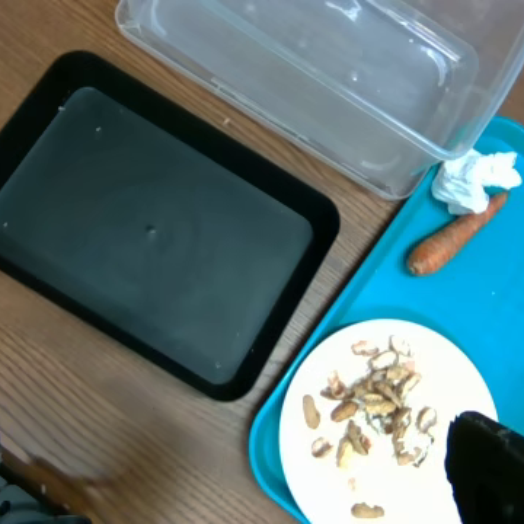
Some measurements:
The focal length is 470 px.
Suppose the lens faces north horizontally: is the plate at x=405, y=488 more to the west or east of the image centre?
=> East
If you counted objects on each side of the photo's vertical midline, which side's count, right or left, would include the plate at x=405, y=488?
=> Right
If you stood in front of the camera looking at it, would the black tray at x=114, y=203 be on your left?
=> No
